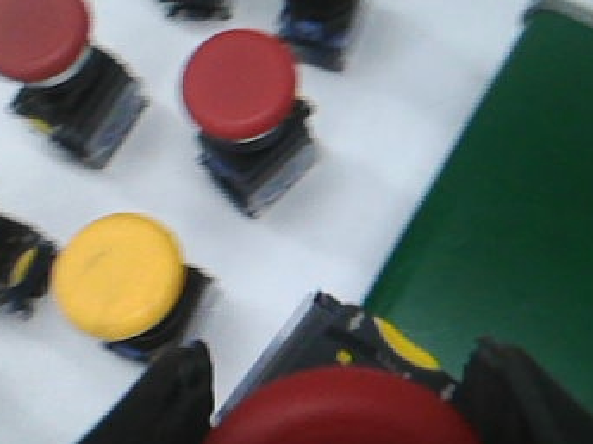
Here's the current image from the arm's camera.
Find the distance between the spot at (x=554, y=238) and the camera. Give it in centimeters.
25.0 cm.
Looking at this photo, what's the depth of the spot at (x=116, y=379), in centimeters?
31.8 cm.
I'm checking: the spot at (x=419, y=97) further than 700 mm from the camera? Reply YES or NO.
NO.
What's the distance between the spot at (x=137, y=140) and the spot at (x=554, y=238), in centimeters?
17.6 cm.
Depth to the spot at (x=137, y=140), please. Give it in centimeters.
34.7 cm.
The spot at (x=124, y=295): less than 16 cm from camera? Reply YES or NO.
NO.
